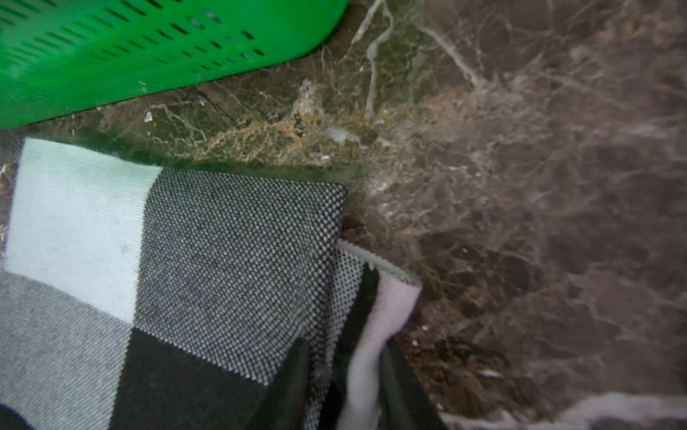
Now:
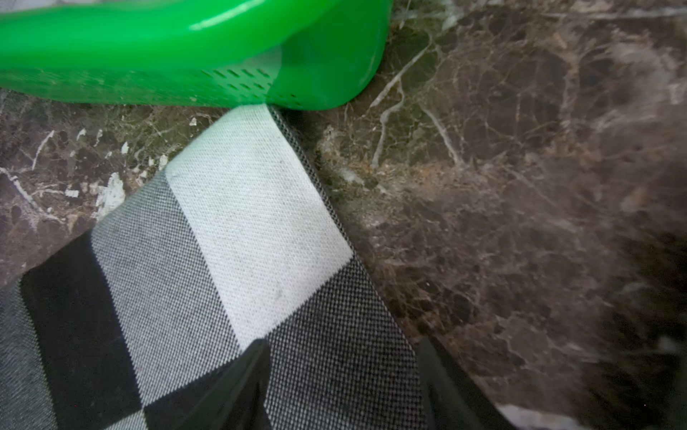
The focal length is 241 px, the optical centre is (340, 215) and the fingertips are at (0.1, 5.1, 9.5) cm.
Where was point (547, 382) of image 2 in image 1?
[661, 352]
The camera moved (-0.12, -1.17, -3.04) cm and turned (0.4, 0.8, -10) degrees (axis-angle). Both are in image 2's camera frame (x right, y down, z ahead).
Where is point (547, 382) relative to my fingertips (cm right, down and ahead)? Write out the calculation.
Same point in image 1: (661, 352)
Lens distortion: small
Without the rotation = (661, 352) rotated by (-0.4, -0.8, 10) degrees = (625, 405)
Shift in x = 625 - 547 = 78 px
Pixels from centre = 625 - 340 = 285 px
Depth = (focal length * move right - pixels from centre * move ahead) / shift = (241 * (-0.12) - 285 * (-3.04)) / 78 = (-28.92 - (-866.4)) / 78 = 837.48 / 78 = 10.7 cm
Right of the camera ≈ 9.2 cm
Down from the camera ≈ 6.9 cm
From the fingertips = (right, down, depth) - fingertips = (9.2, 6.9, 10.7) - (0.1, 5.1, 9.5) = (9.1, 1.8, 1.2) cm
If I closed now, would that point be between the fingertips? no
